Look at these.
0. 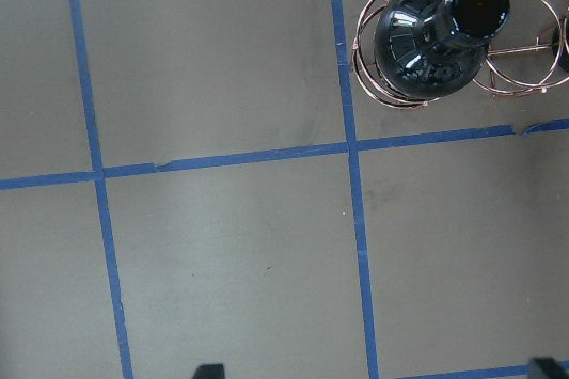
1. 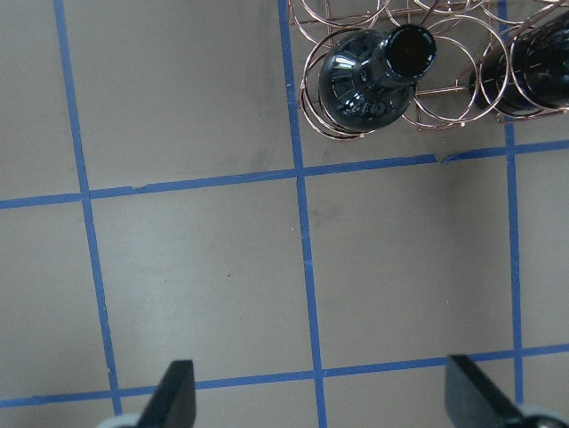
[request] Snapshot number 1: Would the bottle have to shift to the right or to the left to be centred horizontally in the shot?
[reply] Left.
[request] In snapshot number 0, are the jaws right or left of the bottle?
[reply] Left.
